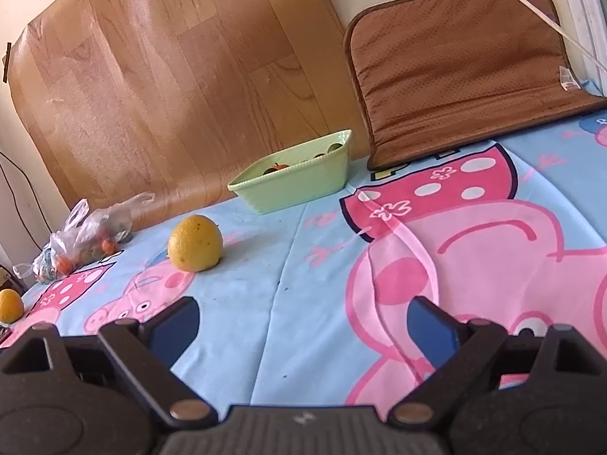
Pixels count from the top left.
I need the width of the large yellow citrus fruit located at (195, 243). Around 6.1 centimeters across.
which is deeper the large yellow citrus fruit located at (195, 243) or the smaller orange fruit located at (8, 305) Probably the smaller orange fruit.
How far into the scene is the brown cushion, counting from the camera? Roughly 53.2 centimeters from the viewpoint.
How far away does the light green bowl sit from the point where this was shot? Maybe 46.6 centimeters.
